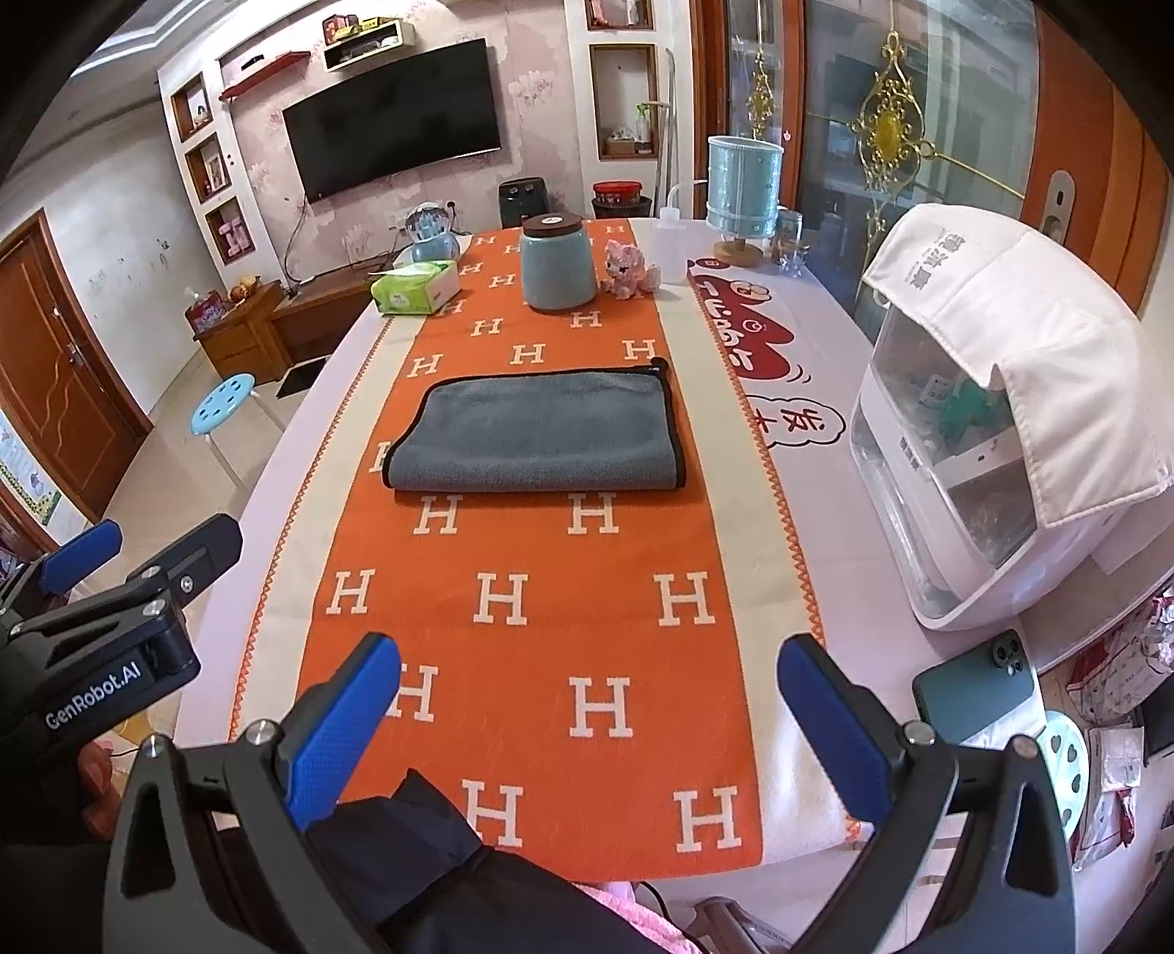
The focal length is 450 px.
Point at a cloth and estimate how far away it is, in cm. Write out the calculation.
Pixel: (572, 428)
Endpoints: (390, 450), (673, 424)
Span in the image = sqrt((673 - 390)^2 + (450 - 424)^2) = 284 px
Real span ≈ 29.4 cm
Distance from the camera = focal length * real span / span in the image = 450 * 29.4 / 284 = 46.6 cm
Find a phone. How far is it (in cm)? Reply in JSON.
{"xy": [943, 697], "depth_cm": 25.7}
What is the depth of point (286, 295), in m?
1.980
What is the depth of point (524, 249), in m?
0.577
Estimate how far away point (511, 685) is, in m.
0.317
